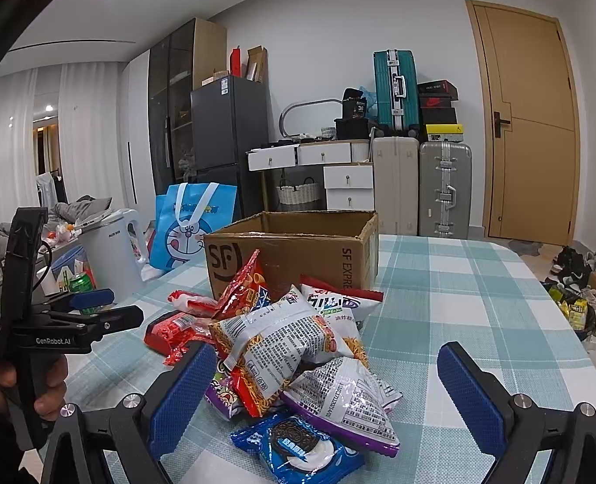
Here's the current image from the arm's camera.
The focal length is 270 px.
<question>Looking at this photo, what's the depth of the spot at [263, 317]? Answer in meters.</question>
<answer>~0.20m</answer>
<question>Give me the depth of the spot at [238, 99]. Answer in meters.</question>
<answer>~2.49m</answer>
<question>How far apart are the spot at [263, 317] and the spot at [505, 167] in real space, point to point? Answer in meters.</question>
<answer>~2.96m</answer>
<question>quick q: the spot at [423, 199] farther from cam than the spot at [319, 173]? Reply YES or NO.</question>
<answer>NO</answer>
